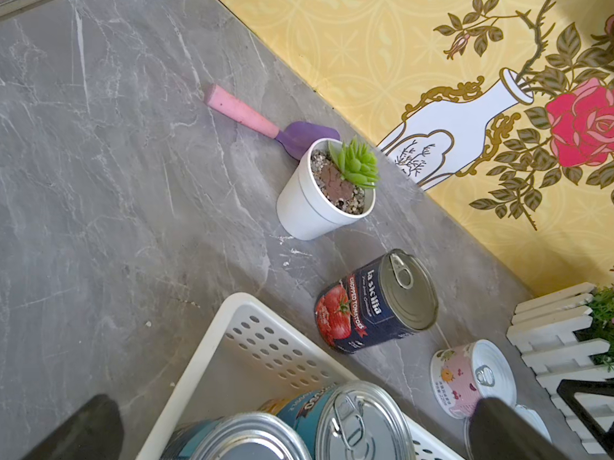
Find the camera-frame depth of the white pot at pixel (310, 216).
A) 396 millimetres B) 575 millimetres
A
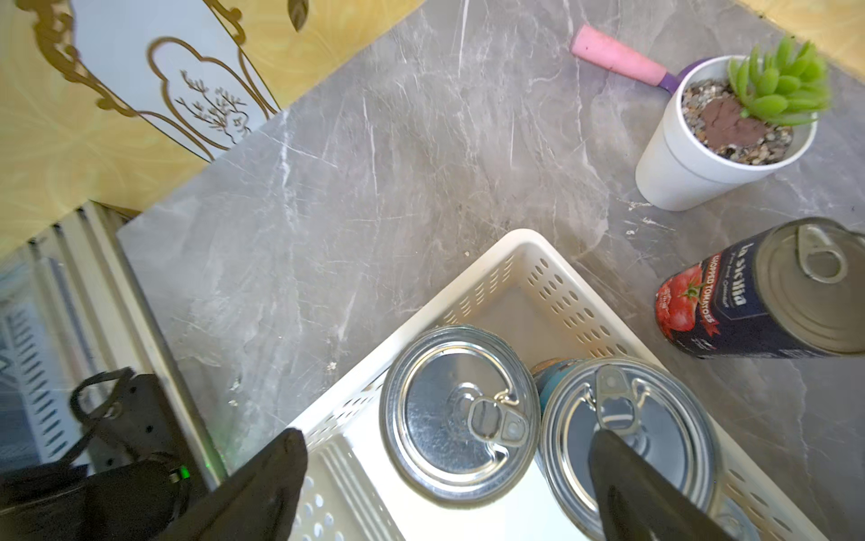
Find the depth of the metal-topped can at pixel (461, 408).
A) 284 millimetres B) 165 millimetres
B
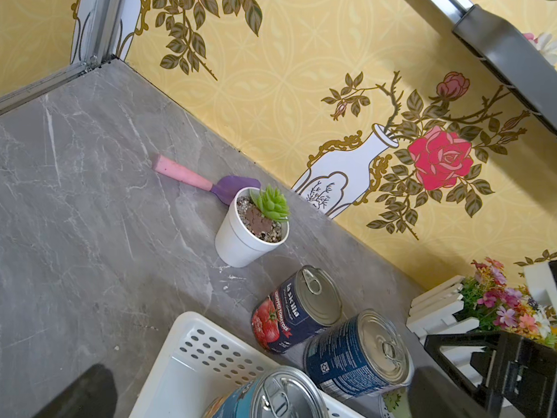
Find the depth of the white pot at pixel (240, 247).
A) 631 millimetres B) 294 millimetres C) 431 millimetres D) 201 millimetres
C
